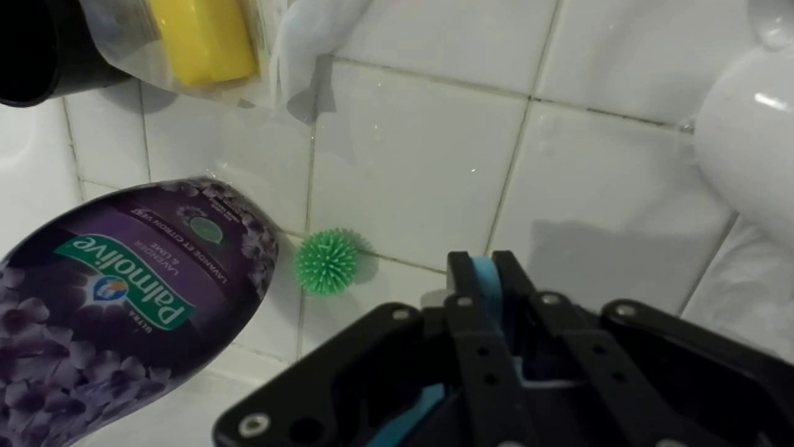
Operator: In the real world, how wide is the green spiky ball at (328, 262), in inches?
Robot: 1.4 in
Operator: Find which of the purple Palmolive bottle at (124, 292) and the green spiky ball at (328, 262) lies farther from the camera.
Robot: the green spiky ball
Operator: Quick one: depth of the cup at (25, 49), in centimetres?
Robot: 23.7 cm
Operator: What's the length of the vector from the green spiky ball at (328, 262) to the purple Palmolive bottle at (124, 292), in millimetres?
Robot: 101 mm
